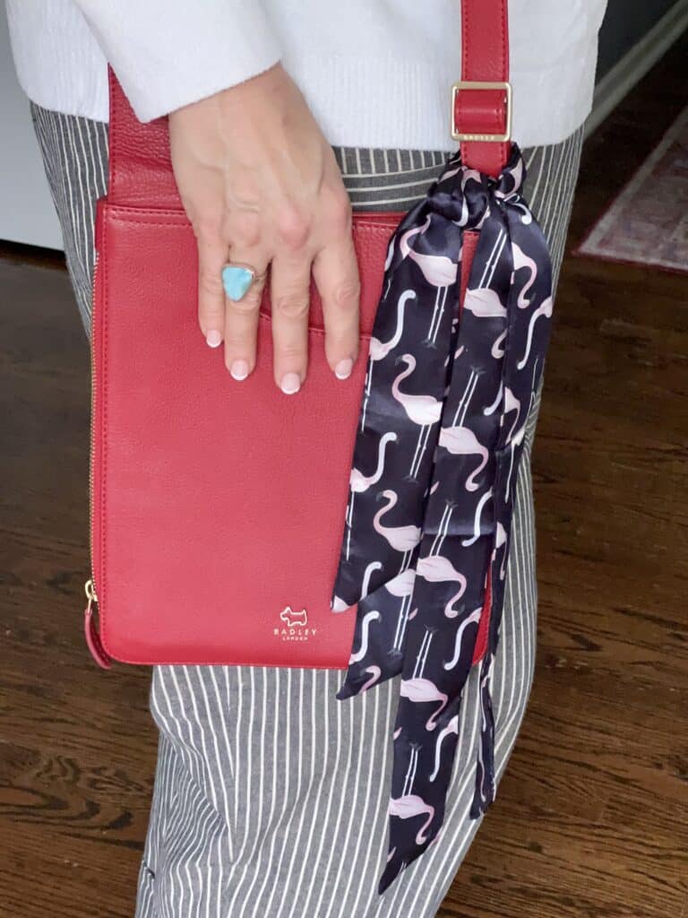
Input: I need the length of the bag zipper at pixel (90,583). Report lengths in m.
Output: I'd guess 0.257 m.
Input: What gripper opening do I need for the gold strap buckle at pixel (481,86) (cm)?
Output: I'd say 3.3 cm.
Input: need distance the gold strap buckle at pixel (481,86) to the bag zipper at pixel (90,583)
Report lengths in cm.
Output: Looks like 40.2 cm.
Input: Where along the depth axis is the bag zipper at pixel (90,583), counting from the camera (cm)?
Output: Depth: 106.5 cm.
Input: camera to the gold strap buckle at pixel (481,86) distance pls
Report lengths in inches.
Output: Maybe 34.4 in.
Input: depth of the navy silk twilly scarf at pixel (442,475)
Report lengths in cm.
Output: 96.6 cm from the camera.
